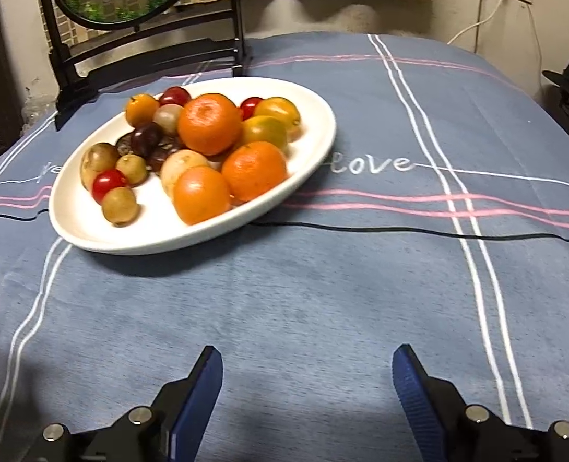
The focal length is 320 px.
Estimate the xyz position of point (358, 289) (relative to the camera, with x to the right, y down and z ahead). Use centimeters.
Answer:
(4.0, 3.1, 16.9)

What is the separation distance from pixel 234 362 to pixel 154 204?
145 mm

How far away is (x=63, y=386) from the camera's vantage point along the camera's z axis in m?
0.143

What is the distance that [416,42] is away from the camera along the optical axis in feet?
1.600

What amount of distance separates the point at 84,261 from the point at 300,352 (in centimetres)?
17.8

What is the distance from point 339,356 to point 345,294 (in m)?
0.035

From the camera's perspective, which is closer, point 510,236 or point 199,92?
point 510,236

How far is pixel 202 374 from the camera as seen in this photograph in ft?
0.307

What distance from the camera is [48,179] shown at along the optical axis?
297 mm

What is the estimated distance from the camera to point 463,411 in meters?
0.066

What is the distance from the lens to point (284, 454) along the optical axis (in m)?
0.114

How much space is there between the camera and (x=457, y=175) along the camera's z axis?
0.723 feet

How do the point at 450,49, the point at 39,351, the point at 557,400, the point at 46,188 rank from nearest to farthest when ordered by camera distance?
1. the point at 557,400
2. the point at 39,351
3. the point at 46,188
4. the point at 450,49

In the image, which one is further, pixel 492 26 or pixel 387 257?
pixel 492 26

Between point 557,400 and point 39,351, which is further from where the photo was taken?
point 39,351

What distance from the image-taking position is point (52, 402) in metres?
0.135

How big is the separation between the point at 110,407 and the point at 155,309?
6.5 centimetres

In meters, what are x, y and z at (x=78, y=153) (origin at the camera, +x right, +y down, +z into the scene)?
(-0.210, -0.084, 0.272)

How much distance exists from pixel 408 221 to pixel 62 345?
9.52 inches

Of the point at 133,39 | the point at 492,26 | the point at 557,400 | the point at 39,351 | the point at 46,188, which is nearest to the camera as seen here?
the point at 557,400

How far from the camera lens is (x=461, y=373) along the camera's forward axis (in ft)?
0.420

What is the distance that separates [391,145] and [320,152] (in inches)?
3.28

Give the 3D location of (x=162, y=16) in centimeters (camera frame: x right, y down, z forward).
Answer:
(-43.4, -75.9, 88.0)
